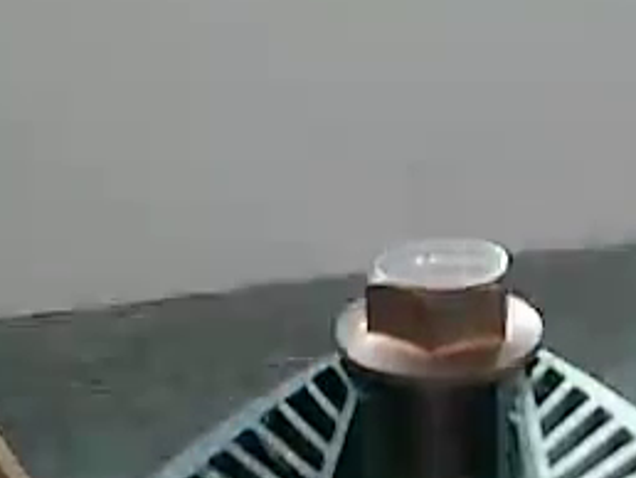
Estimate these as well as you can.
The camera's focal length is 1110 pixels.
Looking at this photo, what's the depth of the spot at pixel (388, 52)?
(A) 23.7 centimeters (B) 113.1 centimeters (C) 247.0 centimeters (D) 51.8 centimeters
D
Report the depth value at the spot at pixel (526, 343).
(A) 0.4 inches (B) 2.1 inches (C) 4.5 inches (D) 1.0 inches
C
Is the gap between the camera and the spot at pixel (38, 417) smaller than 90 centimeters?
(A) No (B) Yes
B
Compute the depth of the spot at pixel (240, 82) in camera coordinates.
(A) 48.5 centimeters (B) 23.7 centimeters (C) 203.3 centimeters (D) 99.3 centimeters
A
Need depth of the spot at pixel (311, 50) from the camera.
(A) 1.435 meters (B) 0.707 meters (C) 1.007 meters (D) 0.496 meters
D
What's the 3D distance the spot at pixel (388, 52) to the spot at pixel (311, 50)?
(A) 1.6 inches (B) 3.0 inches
A
